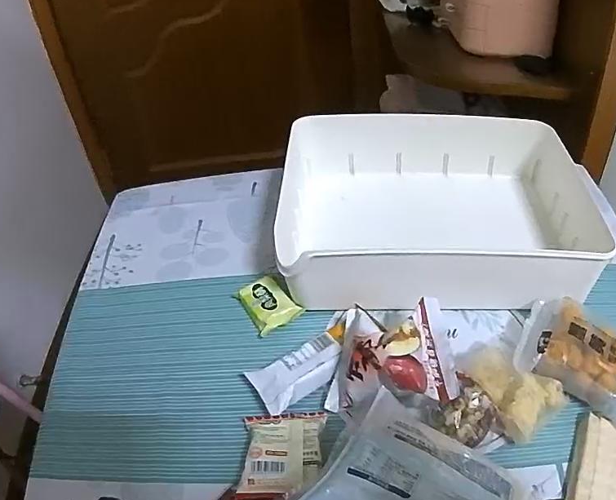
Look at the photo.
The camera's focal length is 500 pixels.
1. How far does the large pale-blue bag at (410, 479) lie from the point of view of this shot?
28.3 cm.
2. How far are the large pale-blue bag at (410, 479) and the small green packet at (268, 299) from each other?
Best guess: 23.7 cm.
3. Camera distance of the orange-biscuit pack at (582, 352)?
The camera is 36.5 cm from the orange-biscuit pack at (582, 352).
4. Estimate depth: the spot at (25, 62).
I'd say 114.9 cm.
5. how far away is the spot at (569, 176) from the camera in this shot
About 49.4 cm from the camera.
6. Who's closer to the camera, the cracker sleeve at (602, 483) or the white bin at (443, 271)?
The cracker sleeve is nearer.
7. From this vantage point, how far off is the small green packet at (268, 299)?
Estimated at 47.6 cm.
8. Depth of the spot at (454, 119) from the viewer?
Roughly 57.1 cm from the viewpoint.
